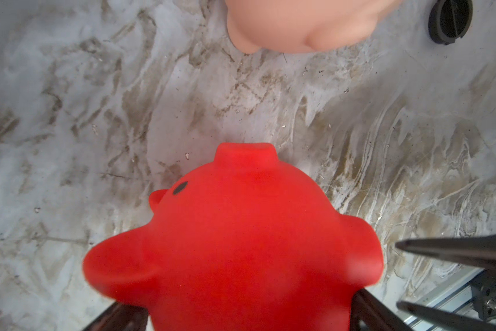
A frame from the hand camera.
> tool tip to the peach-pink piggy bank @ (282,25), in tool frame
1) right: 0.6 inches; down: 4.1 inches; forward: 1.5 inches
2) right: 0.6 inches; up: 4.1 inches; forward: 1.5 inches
2
